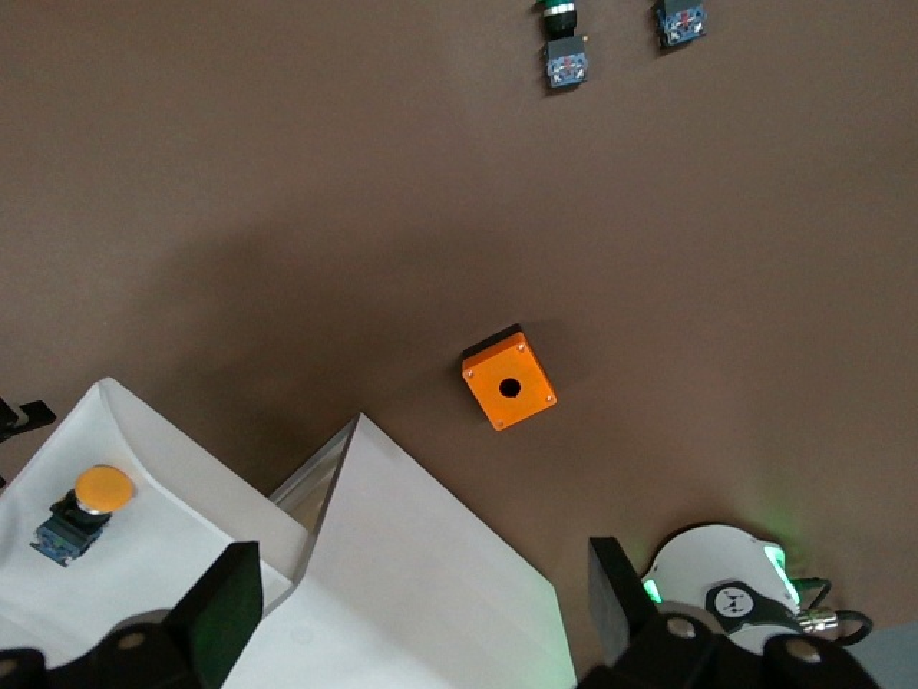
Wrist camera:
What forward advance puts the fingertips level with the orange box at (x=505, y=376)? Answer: Around 407 millimeters forward.
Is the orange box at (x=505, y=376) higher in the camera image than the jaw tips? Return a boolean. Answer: True.
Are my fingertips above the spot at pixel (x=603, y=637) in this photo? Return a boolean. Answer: True.
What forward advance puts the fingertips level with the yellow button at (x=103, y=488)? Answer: Around 240 millimeters forward.
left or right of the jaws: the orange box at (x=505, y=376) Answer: From what I can see, right.
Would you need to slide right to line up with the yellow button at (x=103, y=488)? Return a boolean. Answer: false
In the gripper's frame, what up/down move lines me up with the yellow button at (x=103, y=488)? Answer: Move 74 millimeters down.
